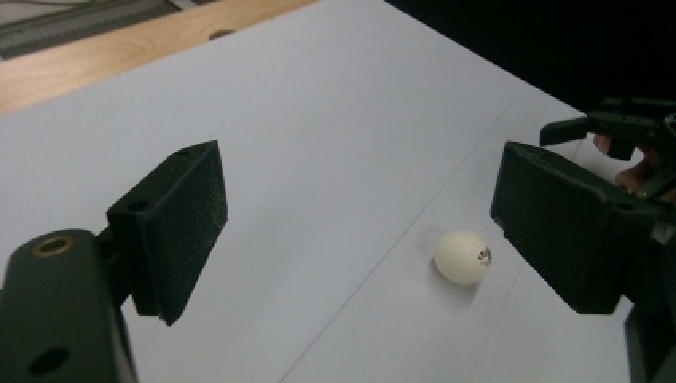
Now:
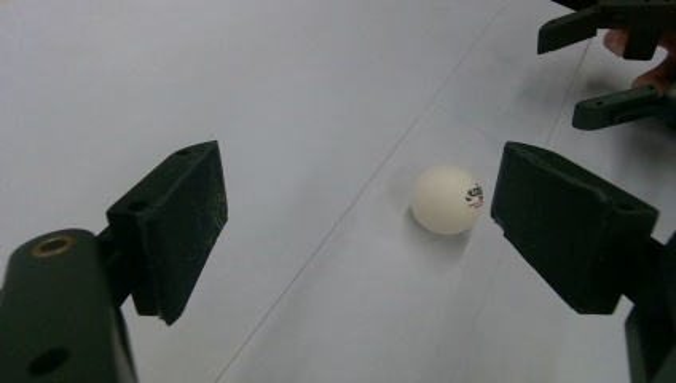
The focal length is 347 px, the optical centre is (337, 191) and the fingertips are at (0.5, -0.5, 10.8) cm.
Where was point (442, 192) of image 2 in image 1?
[460, 249]
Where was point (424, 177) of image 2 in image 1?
[446, 237]
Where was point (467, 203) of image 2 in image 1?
[479, 261]
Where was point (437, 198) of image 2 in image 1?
[455, 254]
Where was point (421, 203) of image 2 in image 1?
[442, 257]
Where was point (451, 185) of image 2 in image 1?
[467, 245]
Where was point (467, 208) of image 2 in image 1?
[479, 264]
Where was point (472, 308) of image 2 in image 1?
[479, 344]
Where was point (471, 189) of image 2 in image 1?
[482, 250]
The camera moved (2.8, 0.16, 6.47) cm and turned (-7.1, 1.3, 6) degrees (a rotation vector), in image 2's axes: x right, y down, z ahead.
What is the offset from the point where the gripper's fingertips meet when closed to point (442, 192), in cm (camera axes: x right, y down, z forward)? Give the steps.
Same point in image 1: (460, 249)
Lens distortion: small, but the shift is too small to rely on once the turn is undone
Depth ≈ 18.3 cm
Right of the camera = (x - centre x) · depth / focal length = (442 - 337) · 18.3 / 347 = 5.5 cm
Down from the camera = (y - centre y) · depth / focal length = (192 - 191) · 18.3 / 347 = 0.1 cm
Offset = (right, down, depth) - fingertips = (5.5, 0.1, 18.3) - (0.5, -0.5, 10.8) = (5.0, 0.6, 7.5) cm
Between the fingers? no
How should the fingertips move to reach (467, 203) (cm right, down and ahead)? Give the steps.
Same point in image 1: (479, 261)
Lens distortion: small
Corrected for the turn = (479, 261) rotated by (7.1, -1.3, -6) degrees = (472, 202)
Shift in x = 472 - 467 = 5 px, too small to triangulate
Depth ≈ 18.0 cm
Right of the camera = (x - centre x) · depth / focal length = (467 - 337) · 18.0 / 347 = 6.7 cm
Down from the camera = (y - centre y) · depth / focal length = (203 - 191) · 18.0 / 347 = 0.6 cm
Offset = (right, down, depth) - fingertips = (6.7, 0.6, 18.0) - (0.5, -0.5, 10.8) = (6.2, 1.1, 7.2) cm
Between the fingers? no
